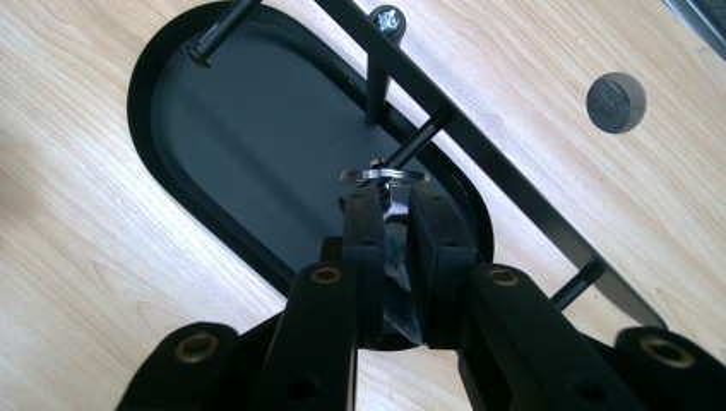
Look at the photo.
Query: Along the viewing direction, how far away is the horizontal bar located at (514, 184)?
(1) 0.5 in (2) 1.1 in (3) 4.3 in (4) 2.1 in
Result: (3) 4.3 in
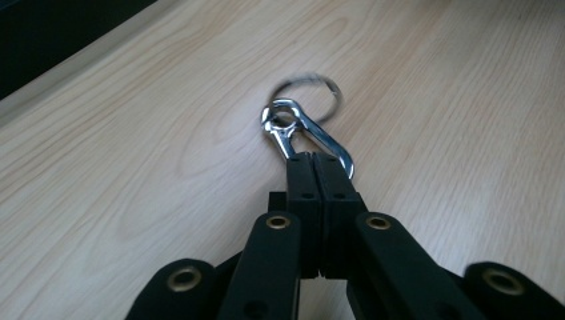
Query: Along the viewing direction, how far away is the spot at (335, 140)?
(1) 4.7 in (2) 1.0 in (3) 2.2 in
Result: (1) 4.7 in
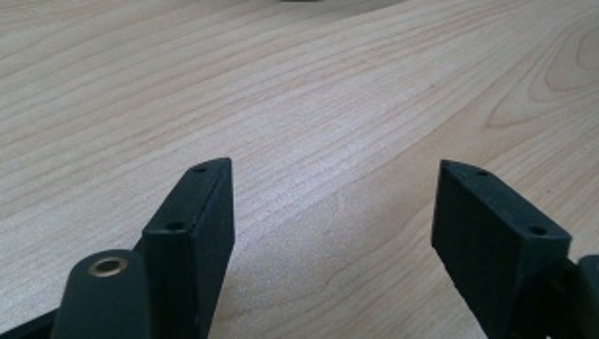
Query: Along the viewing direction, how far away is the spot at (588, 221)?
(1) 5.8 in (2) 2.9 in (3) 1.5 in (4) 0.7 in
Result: (1) 5.8 in
